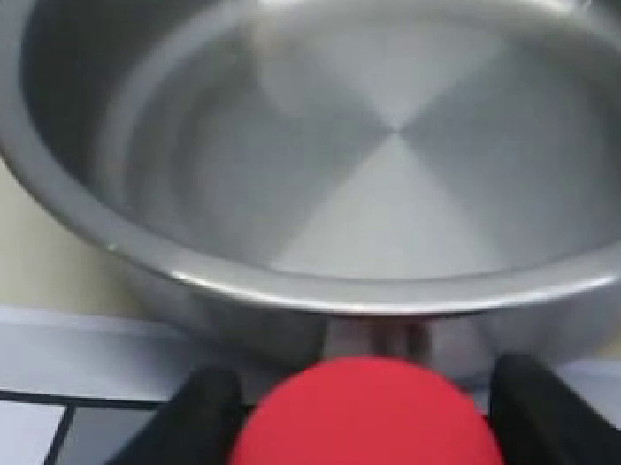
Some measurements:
how far away is point x=11, y=419 from the camera in this shot
Options: 8.4 centimetres | 17.9 centimetres
17.9 centimetres
Is point x=407, y=336 nearer to the point the photo was taken from than point x=515, y=68?
Options: Yes | No
Yes
Is distance camera to point x=87, y=347 smaller than 40 centimetres?
Options: No | Yes
Yes
Is distance camera to point x=437, y=129 smaller than 10 centimetres?
Options: No | Yes
No
What distance is point x=574, y=75 from the camera at?
Options: 8.2 centimetres | 23.6 centimetres | 16.6 centimetres | 11.7 centimetres
23.6 centimetres
